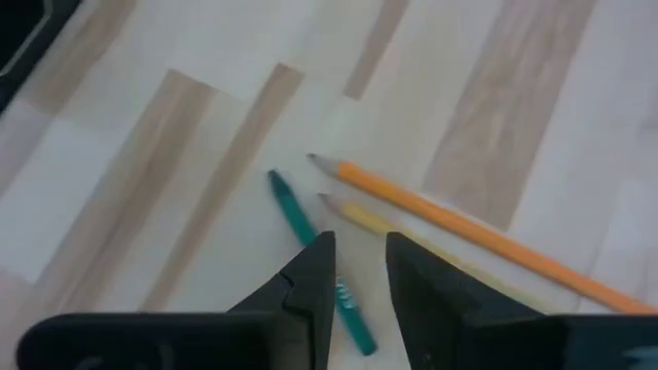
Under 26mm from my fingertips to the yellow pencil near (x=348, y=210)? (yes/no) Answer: no
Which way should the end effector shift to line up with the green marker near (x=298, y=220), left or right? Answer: left
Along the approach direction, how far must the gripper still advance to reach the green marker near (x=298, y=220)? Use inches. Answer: 1.5in
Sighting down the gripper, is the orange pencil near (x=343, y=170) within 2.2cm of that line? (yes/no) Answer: yes
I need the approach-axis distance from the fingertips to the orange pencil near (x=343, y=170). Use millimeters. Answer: 53mm
